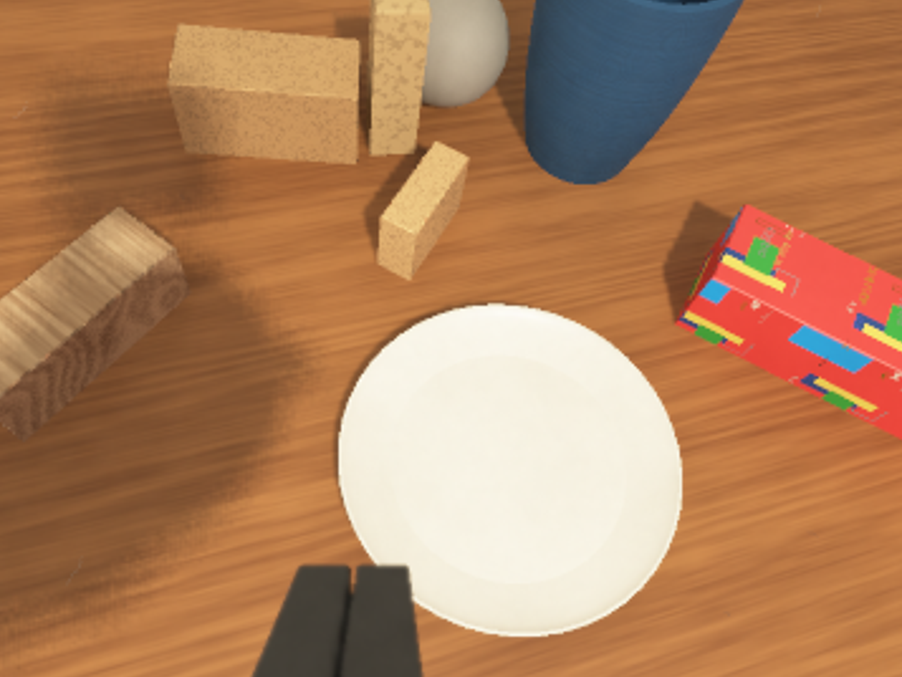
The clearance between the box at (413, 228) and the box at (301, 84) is 41mm.
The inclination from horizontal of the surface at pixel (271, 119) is 90°.
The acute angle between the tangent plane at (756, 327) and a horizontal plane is 90°.
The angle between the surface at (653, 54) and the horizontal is 88°.
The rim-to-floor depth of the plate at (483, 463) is 9mm.
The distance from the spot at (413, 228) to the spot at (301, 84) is 93mm.
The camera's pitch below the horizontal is 61°.
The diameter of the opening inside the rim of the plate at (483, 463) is 154mm.
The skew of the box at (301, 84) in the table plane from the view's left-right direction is 1°.
